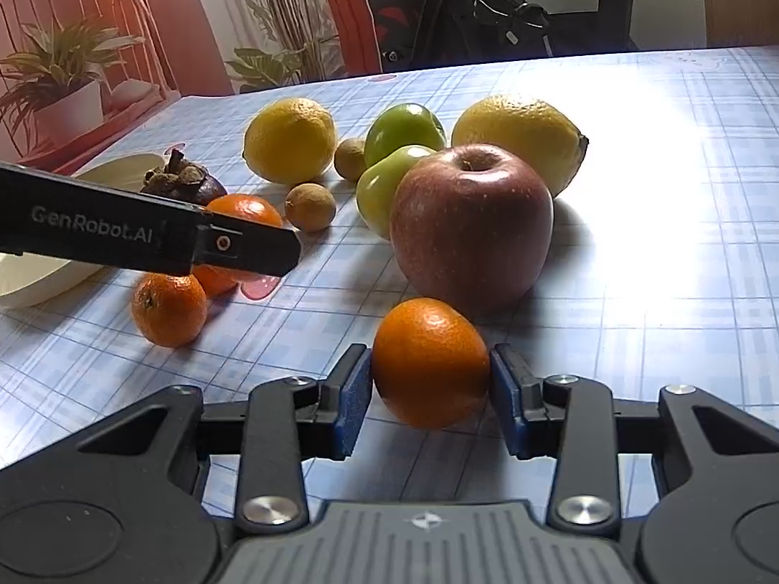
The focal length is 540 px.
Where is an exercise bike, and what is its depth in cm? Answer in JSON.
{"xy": [440, 8], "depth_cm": 108.0}
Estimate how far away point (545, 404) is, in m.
0.097
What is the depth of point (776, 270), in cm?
16.7
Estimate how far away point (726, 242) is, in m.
0.188
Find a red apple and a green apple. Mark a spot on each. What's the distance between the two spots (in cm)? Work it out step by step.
Red apple: at (472, 212), depth ≈ 16.6 cm
Green apple: at (376, 186), depth ≈ 22.8 cm
Gap across the image ≈ 3.7 cm
Depth gap = 22.8 - 16.6 = 6.2 cm
Total distance = √(gap across the image² + depth gap²) = √(3.7² + 6.2²) = 7.2 cm
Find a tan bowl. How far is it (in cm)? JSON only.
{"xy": [49, 280], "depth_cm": 25.8}
